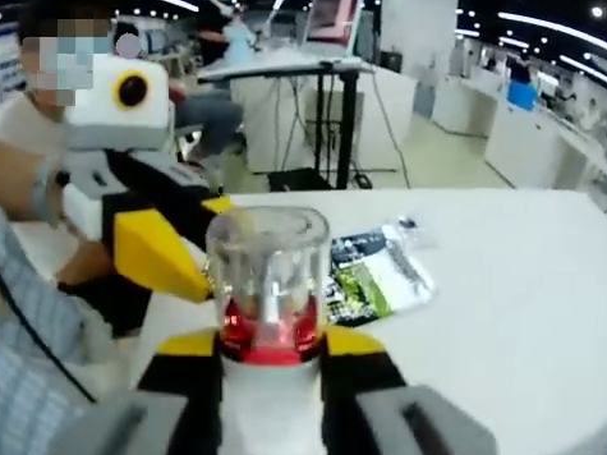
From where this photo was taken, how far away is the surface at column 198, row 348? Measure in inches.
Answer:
3.4in
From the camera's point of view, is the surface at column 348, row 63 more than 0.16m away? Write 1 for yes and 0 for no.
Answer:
1
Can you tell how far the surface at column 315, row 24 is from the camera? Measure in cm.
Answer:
50.8cm
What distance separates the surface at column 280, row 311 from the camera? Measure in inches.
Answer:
3.3in
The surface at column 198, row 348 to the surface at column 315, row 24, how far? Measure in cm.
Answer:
67.9cm
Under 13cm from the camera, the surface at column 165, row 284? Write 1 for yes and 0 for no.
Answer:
1
